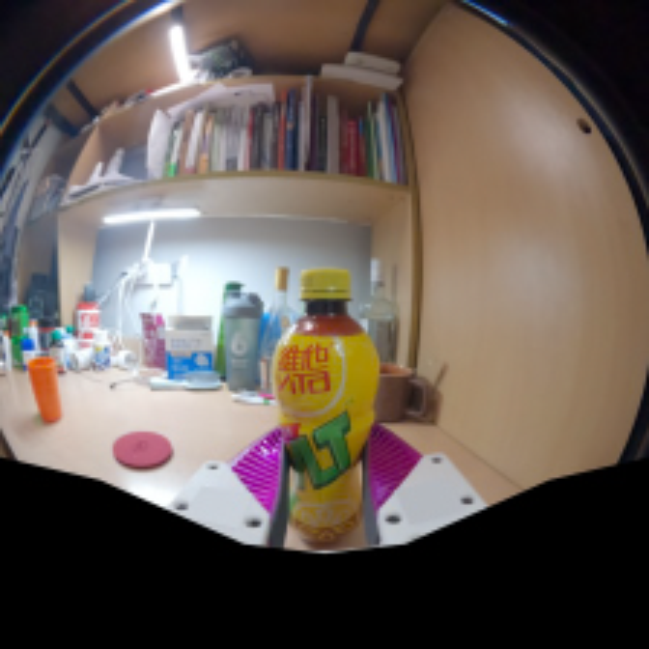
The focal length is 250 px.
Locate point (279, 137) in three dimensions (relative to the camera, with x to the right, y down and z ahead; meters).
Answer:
(-0.105, -0.417, 0.449)

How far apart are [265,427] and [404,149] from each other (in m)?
0.659

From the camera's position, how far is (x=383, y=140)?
18.74 inches

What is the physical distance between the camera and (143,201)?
0.443 m

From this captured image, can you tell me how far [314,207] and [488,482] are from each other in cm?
68.0

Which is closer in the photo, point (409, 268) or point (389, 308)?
point (409, 268)

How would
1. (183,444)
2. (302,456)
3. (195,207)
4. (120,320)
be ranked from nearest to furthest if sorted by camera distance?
(302,456), (183,444), (195,207), (120,320)

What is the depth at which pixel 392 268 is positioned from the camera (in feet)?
1.954

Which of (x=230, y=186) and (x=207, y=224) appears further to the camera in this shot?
(x=207, y=224)

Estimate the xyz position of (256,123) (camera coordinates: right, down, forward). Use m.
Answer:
(-0.172, -0.492, 0.456)

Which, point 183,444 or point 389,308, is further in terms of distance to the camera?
point 389,308

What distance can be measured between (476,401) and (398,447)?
282 millimetres

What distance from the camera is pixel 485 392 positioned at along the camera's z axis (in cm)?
29.3

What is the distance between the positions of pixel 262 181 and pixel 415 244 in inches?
13.71

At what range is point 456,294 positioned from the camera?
1.251ft

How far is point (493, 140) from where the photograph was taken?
0.225 m

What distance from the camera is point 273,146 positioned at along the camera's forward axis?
0.467m

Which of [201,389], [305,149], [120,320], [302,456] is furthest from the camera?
[120,320]

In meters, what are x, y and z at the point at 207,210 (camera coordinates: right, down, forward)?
(-0.331, -0.314, 0.598)

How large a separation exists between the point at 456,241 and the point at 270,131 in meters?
0.483

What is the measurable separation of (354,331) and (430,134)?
1.785 ft

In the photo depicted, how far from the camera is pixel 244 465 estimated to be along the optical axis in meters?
0.093

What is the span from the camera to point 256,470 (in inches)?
3.55
